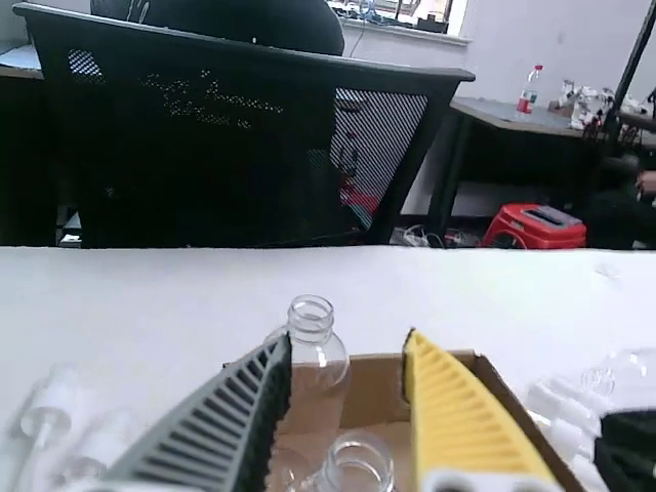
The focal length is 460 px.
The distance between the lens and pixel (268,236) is 60 centimeters.
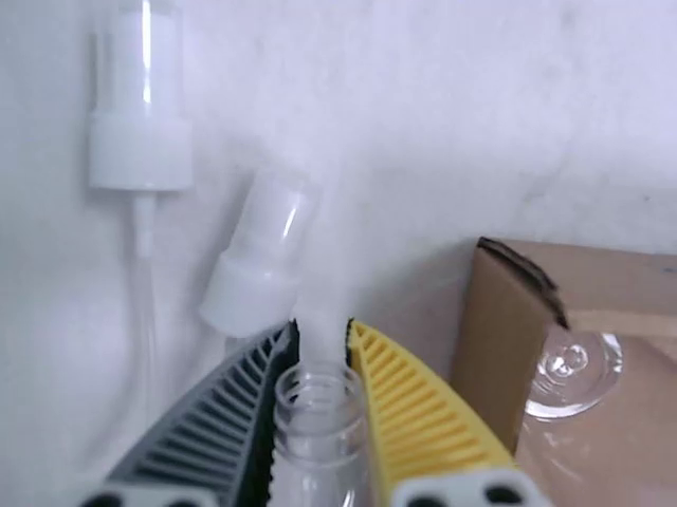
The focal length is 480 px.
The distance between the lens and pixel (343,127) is 14 centimeters.
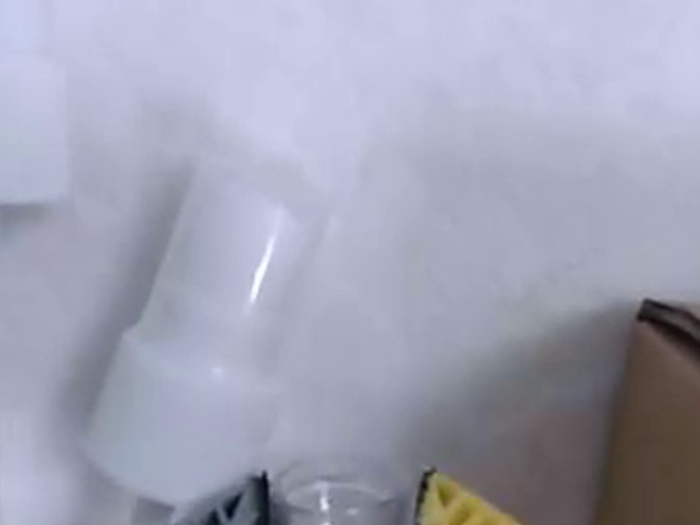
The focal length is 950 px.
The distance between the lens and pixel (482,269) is 14 centimeters.
